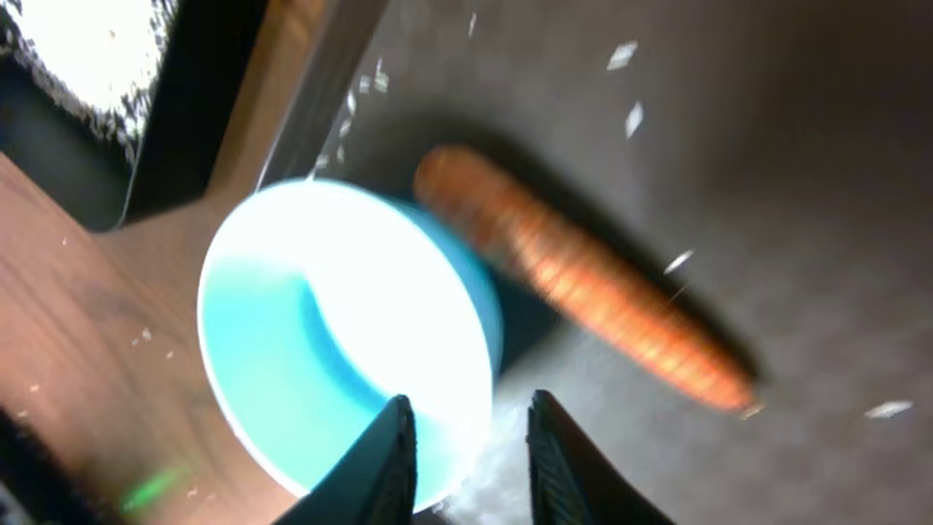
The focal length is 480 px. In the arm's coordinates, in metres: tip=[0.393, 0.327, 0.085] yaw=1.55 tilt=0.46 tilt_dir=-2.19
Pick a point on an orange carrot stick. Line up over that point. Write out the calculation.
Orange carrot stick: pixel (532, 245)
Going straight down, the gripper lands at: (551, 317)
Offset right in the picture ≈ -0.002 m
Offset up in the picture ≈ 0.030 m
Picture right, in the arm's axes = (cos(yaw), sin(yaw)) = (cos(1.55), sin(1.55)) = (0.021, 1.000)
Picture up, in the arm's axes = (-sin(yaw), cos(yaw)) = (-1.000, 0.021)
Move = offset right * picture right + offset up * picture up = -0.002 * (0.021, 1.000) + 0.030 * (-1.000, 0.021) = (-0.030, -0.001) m
New position = tip + move = (0.393, 0.327) + (-0.030, -0.001) = (0.363, 0.326) m
Length of the move = sqrt((-0.030)^2 + (-0.001)^2) = 0.030 m
Lined up to begin with (within 0.02 m)? 0.030 >= 0.02, so no
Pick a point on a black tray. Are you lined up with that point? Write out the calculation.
Black tray: pixel (111, 191)
Going straight down, the gripper lands at: (551, 317)
Offset right in the picture ≈ -0.223 m
Offset up in the picture ≈ 0.041 m
Picture right, in the arm's axes = (cos(yaw), sin(yaw)) = (cos(1.55), sin(1.55)) = (0.021, 1.000)
Picture up, in the arm's axes = (-sin(yaw), cos(yaw)) = (-1.000, 0.021)
Move = offset right * picture right + offset up * picture up = -0.223 * (0.021, 1.000) + 0.041 * (-1.000, 0.021) = (-0.046, -0.222) m
New position = tip + move = (0.393, 0.327) + (-0.046, -0.222) = (0.347, 0.105) m
Length of the move = sqrt((-0.046)^2 + (-0.222)^2) = 0.227 m
Lined up (within 0.02 m)? 0.227 >= 0.02, so no
